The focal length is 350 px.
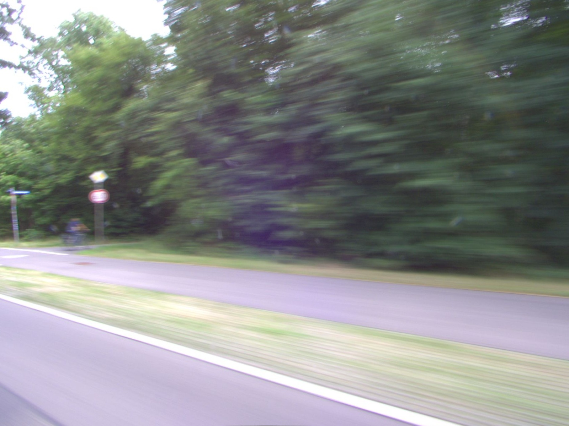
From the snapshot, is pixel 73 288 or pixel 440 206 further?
pixel 440 206

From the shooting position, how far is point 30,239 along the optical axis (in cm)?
2394

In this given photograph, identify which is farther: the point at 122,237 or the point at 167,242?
the point at 122,237

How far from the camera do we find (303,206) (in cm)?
1017

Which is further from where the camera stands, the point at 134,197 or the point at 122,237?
the point at 134,197

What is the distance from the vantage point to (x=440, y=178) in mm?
8538

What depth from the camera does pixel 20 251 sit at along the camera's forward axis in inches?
651

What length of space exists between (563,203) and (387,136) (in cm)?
469

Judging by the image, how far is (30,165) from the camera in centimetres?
2380

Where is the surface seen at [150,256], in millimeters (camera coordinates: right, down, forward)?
(-5230, 1635, 13371)

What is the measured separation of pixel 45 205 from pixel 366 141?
2504cm

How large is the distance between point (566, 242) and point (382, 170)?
15.9ft

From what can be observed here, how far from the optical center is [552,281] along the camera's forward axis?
8.08 m

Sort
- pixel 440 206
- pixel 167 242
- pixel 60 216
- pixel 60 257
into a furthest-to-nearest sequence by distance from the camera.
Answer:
1. pixel 60 216
2. pixel 167 242
3. pixel 60 257
4. pixel 440 206

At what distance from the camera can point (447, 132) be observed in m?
9.19

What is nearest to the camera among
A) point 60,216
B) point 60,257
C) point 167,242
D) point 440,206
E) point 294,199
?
point 440,206

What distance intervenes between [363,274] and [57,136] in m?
24.7

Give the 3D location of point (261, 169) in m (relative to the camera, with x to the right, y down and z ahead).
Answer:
(-0.88, -1.58, 13.09)

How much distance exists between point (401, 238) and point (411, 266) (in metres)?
1.24

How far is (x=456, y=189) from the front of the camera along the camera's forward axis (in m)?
8.97

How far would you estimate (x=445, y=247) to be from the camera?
8511mm

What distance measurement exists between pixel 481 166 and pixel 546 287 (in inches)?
136

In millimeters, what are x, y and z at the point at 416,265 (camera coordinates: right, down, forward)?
(3424, 1313, 9246)
